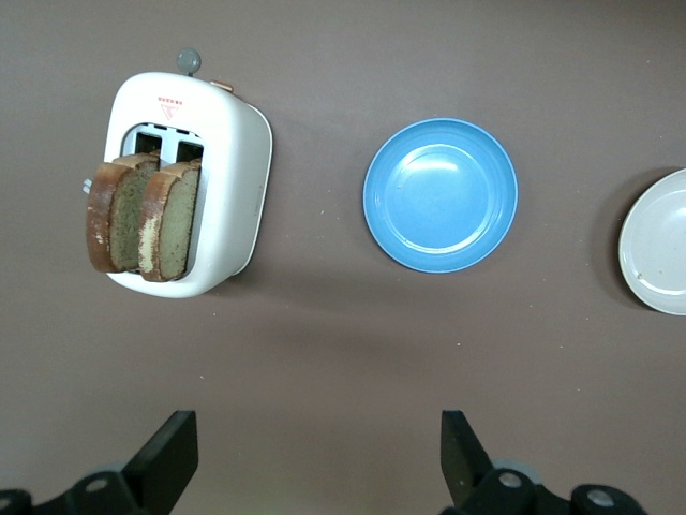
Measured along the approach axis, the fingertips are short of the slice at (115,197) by 18.5 centimetres.
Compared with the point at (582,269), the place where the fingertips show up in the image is lower.
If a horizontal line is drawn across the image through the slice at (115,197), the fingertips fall below it.
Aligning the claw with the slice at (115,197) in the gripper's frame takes 18.1 centimetres to the left and 10.0 centimetres up.
